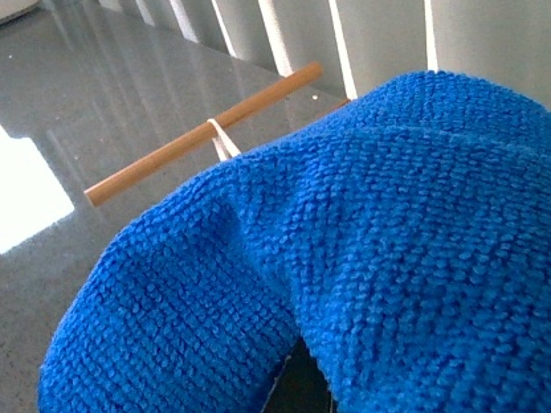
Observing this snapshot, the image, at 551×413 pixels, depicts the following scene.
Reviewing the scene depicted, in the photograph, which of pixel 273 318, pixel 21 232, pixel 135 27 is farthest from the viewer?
pixel 135 27

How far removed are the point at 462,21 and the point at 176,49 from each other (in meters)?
0.565

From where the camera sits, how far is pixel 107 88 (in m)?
0.866

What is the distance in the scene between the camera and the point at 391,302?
6.5 centimetres

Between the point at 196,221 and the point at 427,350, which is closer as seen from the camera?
the point at 427,350

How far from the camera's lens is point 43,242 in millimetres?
584

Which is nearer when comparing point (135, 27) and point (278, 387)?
point (278, 387)

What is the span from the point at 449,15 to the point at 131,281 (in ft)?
1.571

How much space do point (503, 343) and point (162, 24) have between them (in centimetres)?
102.2

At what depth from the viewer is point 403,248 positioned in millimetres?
68

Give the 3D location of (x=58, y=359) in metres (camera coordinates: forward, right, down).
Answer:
(0.092, -0.037, 0.026)

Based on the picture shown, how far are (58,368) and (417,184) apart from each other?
6.7cm

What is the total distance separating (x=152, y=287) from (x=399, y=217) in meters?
0.045

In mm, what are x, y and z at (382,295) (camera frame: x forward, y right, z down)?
(66, 13, 11)

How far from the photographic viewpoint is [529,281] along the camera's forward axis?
0.207 feet

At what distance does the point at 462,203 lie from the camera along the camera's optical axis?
0.071m

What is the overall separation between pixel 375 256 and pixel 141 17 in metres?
1.106

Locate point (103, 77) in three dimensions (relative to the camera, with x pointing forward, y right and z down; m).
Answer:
(0.903, -0.292, -0.221)

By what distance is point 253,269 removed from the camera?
0.086 metres

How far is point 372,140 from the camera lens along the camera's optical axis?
3.15 inches

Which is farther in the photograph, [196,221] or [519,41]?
[519,41]

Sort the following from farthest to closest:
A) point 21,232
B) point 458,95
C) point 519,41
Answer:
point 21,232
point 519,41
point 458,95

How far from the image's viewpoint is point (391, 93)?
11.8 centimetres
